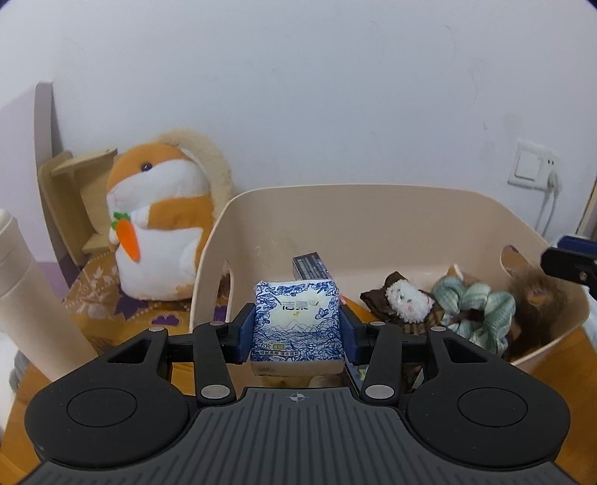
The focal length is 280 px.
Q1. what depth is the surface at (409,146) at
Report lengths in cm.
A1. 36.9 cm

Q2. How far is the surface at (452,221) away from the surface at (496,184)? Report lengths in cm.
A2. 23.1 cm

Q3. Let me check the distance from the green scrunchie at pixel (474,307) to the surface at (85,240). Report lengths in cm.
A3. 53.6 cm

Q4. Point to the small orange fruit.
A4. not in the image

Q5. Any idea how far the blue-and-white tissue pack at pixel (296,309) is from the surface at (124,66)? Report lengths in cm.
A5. 39.3 cm

